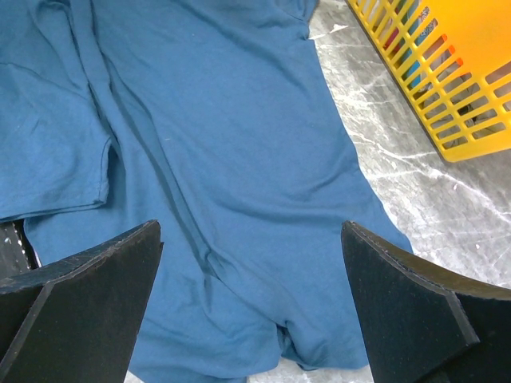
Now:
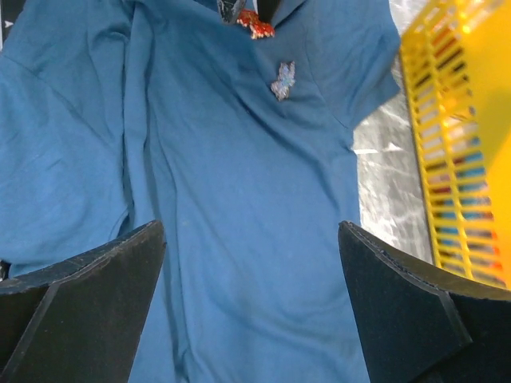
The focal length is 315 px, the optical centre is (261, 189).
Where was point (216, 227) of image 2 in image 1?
[199, 138]
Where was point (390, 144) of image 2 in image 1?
[335, 25]
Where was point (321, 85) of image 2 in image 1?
out of view
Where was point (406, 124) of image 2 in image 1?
[343, 4]
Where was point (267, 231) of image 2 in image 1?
[247, 129]
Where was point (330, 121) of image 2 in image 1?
[271, 21]
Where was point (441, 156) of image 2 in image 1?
[379, 7]
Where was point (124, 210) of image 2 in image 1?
[107, 139]
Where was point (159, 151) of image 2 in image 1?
[126, 90]
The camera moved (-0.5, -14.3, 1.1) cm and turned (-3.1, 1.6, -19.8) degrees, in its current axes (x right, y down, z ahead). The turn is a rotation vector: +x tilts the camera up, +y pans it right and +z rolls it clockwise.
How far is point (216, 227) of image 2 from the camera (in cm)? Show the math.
Same point in image 1: (199, 138)
Lens distortion: small
Corrected for the turn = (199, 138) rotated by (3.1, -1.6, 19.8) degrees = (213, 100)
Parallax in y = 100 − 227 = -127 px
Pixels from centre = 100 − 189 = -89 px
Depth = (focal length × move down − pixels from centre × move ahead) ÷ parallax = (315 × (-14.3) − (-89) × 1.1) ÷ (-127) = (-4504.5 − (-97.9)) ÷ (-127) = -4406.6 ÷ (-127) = 34.7 cm
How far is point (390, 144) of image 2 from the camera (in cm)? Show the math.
Same point in image 1: (335, 25)
Lens distortion: small
Corrected for the turn = (335, 25) rotated by (3.1, -1.6, 19.8) degrees = (383, 39)
Parallax in y = 39 − 144 = -105 px
Pixels from centre = 39 − 189 = -150 px
Depth = (focal length × move down − pixels from centre × move ahead) ÷ parallax = (315 × (-14.3) − (-150) × 1.1) ÷ (-105) = (-4504.5 − (-165)) ÷ (-105) = -4339.5 ÷ (-105) = 41.3 cm
